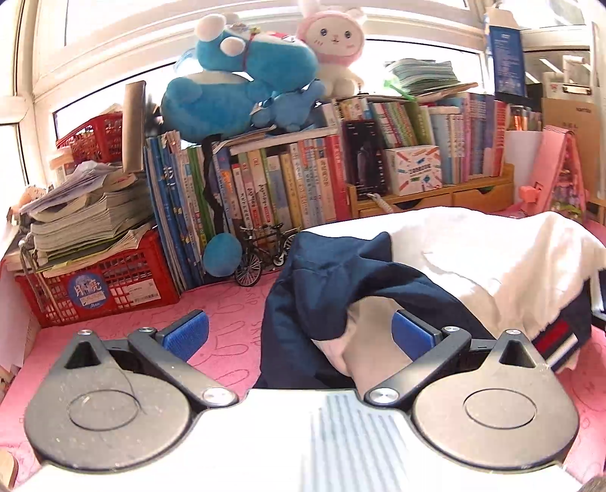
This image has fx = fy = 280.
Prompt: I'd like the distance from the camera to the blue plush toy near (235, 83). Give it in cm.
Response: Around 41.3 centimeters

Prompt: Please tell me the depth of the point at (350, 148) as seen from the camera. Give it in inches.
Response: Around 21.0 inches

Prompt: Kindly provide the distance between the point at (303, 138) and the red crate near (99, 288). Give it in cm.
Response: Around 46.4 centimeters

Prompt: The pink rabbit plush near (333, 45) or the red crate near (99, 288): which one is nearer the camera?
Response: The red crate

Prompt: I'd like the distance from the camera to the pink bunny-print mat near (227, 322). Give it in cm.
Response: Around 42.5 centimeters

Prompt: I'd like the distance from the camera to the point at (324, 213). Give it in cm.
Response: Around 56.0 centimeters

